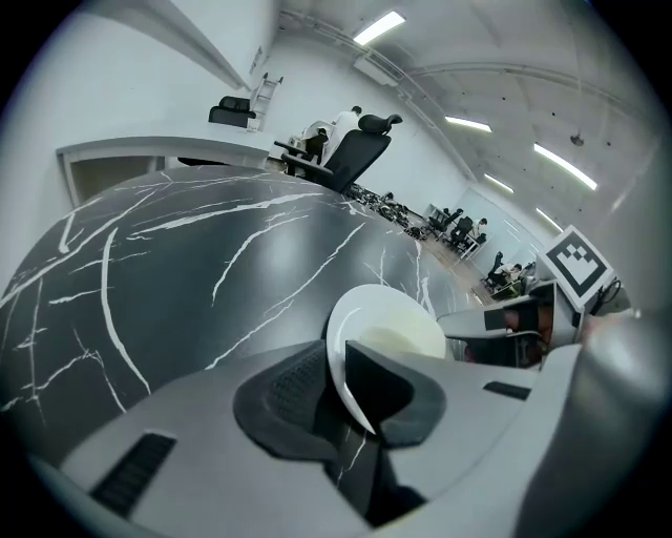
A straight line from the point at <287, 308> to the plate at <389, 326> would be 9.9 cm long.
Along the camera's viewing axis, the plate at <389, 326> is 14.9 cm out.
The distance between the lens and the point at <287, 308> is 12.7 cm.
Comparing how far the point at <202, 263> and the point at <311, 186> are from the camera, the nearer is the point at <202, 263>.
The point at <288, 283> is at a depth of 14.7 cm.
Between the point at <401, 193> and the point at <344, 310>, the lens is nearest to the point at <344, 310>.
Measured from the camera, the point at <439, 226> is 404.0 cm away.
